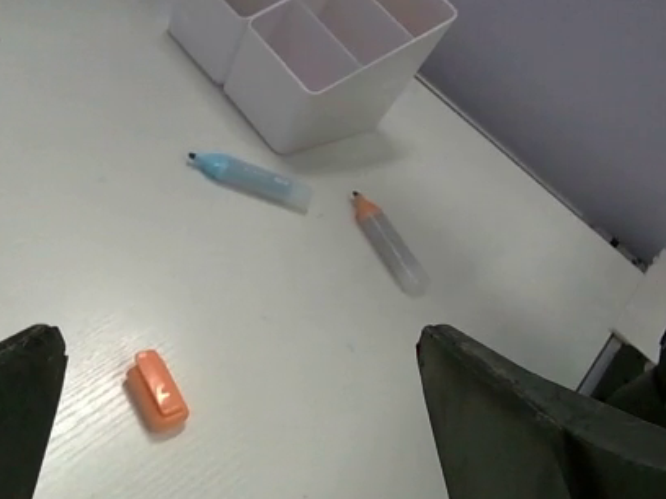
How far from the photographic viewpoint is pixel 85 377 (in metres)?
0.346

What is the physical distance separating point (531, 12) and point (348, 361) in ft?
1.562

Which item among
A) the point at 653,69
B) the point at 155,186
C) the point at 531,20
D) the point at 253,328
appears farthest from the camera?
the point at 531,20

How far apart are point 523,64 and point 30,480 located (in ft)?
2.370

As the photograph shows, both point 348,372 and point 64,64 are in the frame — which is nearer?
point 348,372

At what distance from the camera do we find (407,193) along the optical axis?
0.598 m

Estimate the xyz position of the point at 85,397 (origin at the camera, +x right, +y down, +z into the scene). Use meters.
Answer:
(-0.137, 0.082, 0.339)

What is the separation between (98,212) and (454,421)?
1.168 ft

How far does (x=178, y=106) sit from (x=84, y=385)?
276 millimetres

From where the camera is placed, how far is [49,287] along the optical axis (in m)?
0.371

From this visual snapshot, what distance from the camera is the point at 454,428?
0.125m

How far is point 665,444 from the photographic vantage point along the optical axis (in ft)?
0.266

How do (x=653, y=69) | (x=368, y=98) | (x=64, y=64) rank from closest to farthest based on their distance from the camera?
(x=64, y=64) < (x=368, y=98) < (x=653, y=69)

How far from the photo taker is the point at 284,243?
486 millimetres

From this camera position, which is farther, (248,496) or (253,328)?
(253,328)

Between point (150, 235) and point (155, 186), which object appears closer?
point (150, 235)

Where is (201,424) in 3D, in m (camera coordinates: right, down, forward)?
(-0.076, 0.101, 0.361)

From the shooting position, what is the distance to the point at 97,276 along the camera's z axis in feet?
1.288

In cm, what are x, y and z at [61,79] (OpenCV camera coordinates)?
(-21.7, -13.7, 49.3)

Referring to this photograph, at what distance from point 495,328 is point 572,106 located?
1.062 feet

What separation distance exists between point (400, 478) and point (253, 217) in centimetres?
21.6

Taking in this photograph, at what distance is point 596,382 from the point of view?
0.542 metres

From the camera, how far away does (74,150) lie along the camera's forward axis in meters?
0.451
